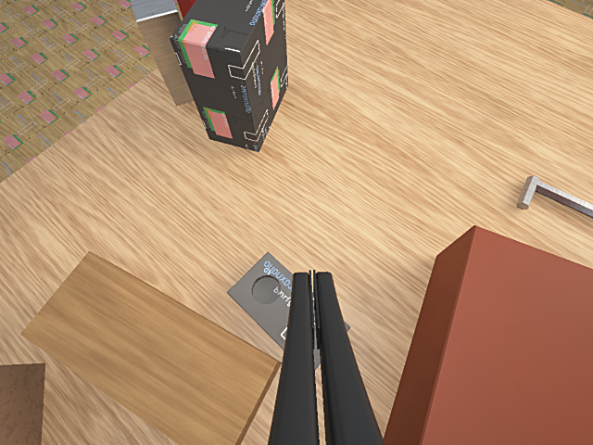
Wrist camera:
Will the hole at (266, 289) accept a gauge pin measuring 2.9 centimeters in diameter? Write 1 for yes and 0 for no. 0
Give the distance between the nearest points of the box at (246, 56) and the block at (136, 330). Approx. 11.7 centimeters.
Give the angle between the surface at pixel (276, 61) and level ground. Approx. 90 deg.
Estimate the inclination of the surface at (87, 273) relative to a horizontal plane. Approx. 0 deg.
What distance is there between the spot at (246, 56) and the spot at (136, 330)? Approx. 15.7 centimeters.
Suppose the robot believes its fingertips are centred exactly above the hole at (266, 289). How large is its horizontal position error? Approx. 2.9 centimeters.
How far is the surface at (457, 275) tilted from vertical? Approx. 1 deg.
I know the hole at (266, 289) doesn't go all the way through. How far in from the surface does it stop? Approx. 0.6 centimeters.
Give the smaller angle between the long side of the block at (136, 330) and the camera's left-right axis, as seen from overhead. Approx. 28 deg.
